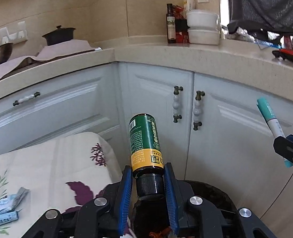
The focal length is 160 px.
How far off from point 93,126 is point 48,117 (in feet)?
0.721

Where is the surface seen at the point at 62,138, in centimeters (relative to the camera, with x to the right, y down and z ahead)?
(-21.0, 4.7, 36.9)

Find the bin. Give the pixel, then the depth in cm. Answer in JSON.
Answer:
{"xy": [211, 190], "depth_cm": 40.9}

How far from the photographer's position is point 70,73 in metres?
0.575

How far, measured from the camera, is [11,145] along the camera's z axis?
19.17 inches

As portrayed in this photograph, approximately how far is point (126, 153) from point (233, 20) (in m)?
1.024

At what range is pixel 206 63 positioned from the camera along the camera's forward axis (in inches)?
13.68

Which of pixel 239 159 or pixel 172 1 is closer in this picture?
pixel 239 159

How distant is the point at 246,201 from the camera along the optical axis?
1.269 ft

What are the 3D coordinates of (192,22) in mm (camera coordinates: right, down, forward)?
(237, -508, 726)

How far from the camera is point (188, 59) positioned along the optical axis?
0.384 meters

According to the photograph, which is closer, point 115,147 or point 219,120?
point 219,120

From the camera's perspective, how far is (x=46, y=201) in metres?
0.201

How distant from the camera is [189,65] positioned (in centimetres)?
39.0

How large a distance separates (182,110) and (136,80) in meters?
0.246

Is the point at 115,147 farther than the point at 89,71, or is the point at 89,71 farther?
the point at 115,147

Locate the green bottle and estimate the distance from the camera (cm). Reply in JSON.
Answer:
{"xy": [145, 142], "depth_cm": 11.8}

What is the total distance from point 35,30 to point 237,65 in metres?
1.161

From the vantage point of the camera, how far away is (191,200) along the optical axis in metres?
0.073
